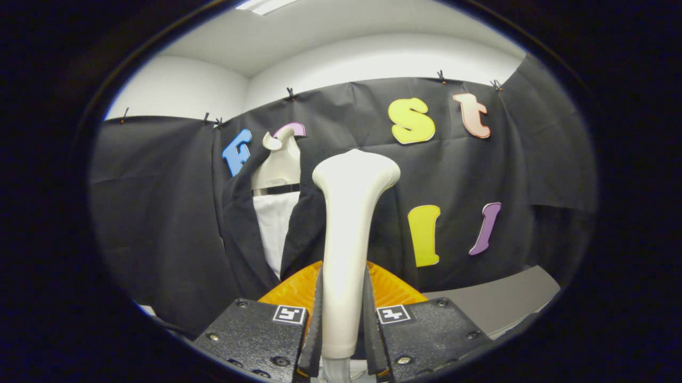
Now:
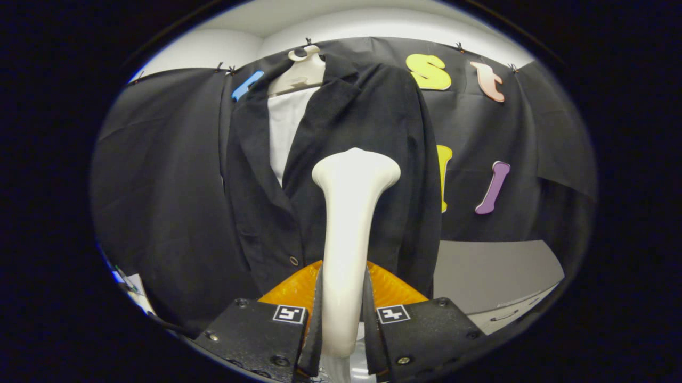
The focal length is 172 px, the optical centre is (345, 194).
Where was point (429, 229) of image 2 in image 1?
hidden
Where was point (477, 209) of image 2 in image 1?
[471, 252]
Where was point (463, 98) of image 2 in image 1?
[448, 145]
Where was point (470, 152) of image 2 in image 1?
[459, 203]
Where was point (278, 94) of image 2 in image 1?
[261, 192]
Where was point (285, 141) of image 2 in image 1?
[277, 246]
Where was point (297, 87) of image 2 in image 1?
[277, 187]
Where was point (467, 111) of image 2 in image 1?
[453, 160]
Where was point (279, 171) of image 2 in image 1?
[276, 269]
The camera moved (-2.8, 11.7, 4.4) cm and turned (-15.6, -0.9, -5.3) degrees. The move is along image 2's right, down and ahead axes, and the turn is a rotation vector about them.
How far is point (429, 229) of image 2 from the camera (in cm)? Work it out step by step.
In image 1: hidden, so can't triangulate
Estimated depth ≈ 25.7 cm
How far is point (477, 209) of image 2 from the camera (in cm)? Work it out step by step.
In image 1: (471, 252)
Lens distortion: too large to triangulate
Estimated depth ≈ 59.5 cm
